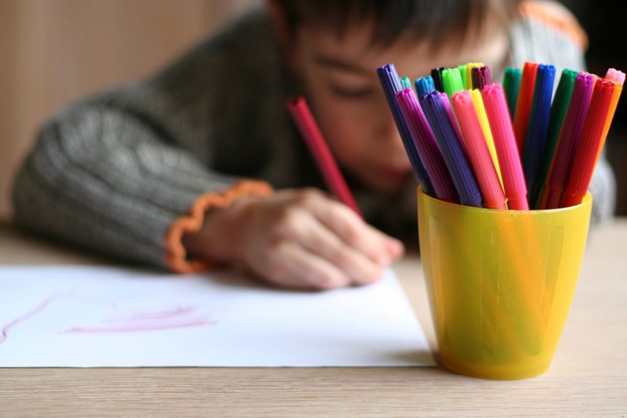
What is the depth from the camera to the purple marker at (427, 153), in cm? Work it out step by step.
Edge pixels: (403, 89), (450, 202)
True span across the view ≈ 6.0 cm
Apparent span = √((450 - 403)² + (202 - 89)²) = 122 px
Focal length ≈ 1730 px
Distance = focal length × true span / apparent span = 1730 × 6.0 / 122 = 85.1 cm
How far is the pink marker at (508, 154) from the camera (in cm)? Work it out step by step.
Edge pixels: (491, 84), (520, 210)
True span across the view ≈ 6.2 cm
Apparent span = √((520 - 491)² + (210 - 84)²) = 129 px
Distance = focal length × true span / apparent span = 1730 × 6.2 / 129 = 83.1 cm
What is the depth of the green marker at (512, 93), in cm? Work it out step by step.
Edge pixels: (521, 69), (513, 120)
True span across the view ≈ 2.7 cm
Apparent span = √((521 - 513)² + (120 - 69)²) = 52 px
Distance = focal length × true span / apparent span = 1730 × 2.7 / 52 = 89.8 cm
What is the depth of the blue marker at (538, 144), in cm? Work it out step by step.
Edge pixels: (555, 68), (530, 208)
True span across the view ≈ 7.0 cm
Apparent span = √((555 - 530)² + (208 - 68)²) = 142 px
Distance = focal length × true span / apparent span = 1730 × 7.0 / 142 = 85.3 cm
